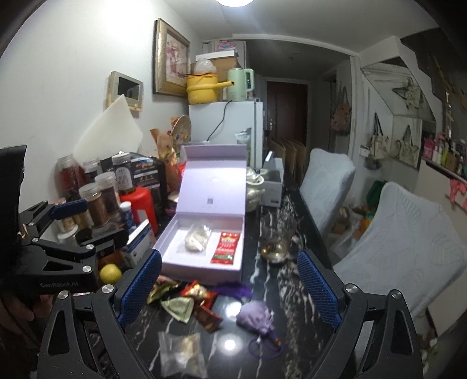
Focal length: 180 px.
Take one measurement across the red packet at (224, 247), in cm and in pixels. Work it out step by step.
Physical size ≈ 5.1 cm
Edges: (217, 246), (235, 250)
Apparent size = √((235 - 217)² + (250 - 246)²) = 18 px
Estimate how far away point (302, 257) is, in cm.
11.0
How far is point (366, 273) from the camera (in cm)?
44.4
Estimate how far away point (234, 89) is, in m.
1.05
